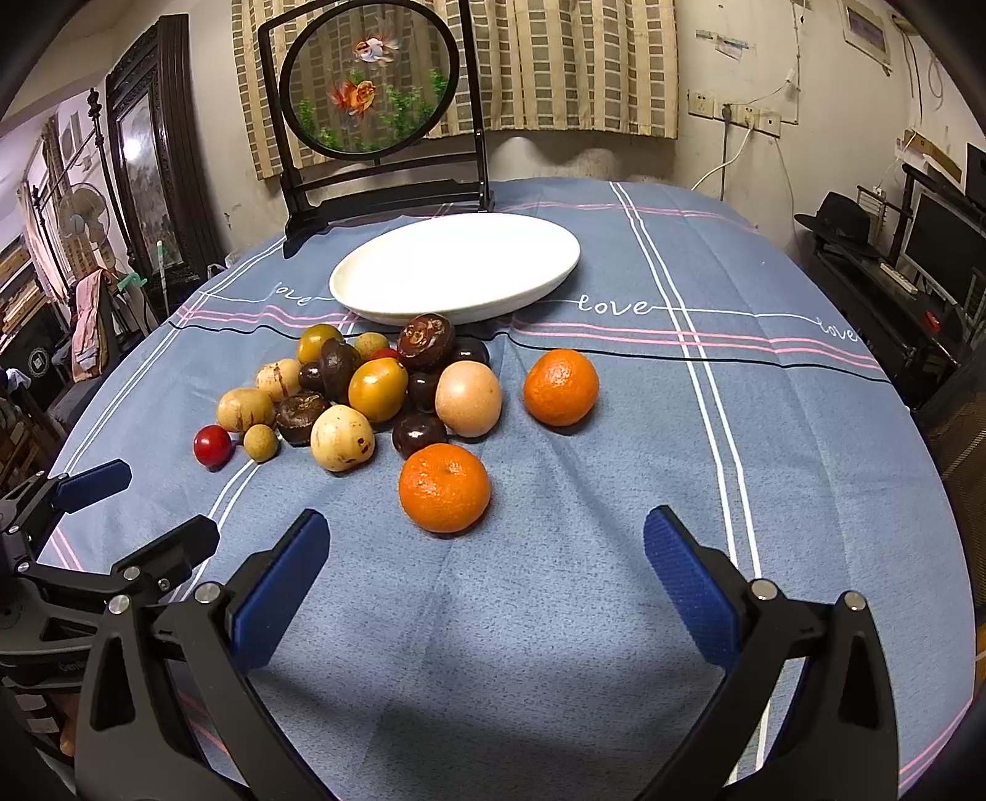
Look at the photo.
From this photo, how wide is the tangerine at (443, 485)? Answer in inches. About 1.7 in.
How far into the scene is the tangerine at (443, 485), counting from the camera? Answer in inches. About 6.7 in.
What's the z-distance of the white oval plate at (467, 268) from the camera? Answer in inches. About 15.4 in.
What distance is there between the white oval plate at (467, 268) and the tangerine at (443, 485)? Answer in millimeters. About 288 mm.
